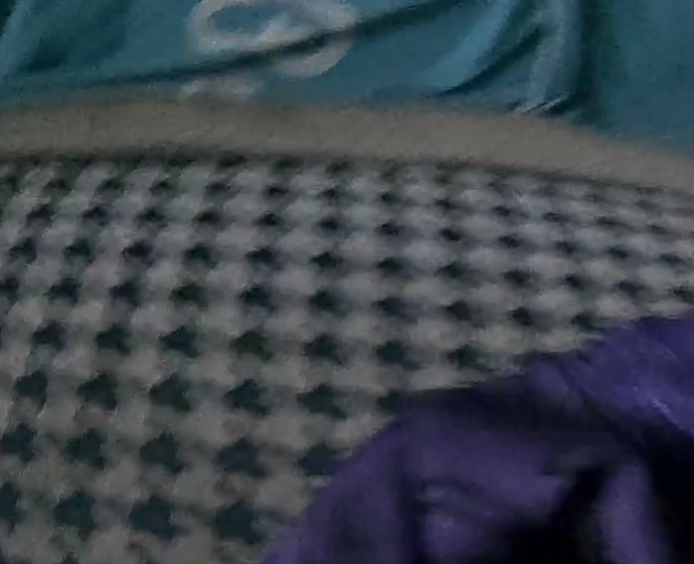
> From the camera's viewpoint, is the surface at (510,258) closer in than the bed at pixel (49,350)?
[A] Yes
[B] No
[B]
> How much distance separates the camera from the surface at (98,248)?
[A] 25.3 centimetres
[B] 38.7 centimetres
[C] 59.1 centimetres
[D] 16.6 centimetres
[A]
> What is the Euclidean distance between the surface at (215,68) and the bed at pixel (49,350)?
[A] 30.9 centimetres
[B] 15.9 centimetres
[B]
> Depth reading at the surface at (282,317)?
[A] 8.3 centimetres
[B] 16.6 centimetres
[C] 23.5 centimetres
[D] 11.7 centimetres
[C]
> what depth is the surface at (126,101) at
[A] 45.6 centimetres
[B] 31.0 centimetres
[B]
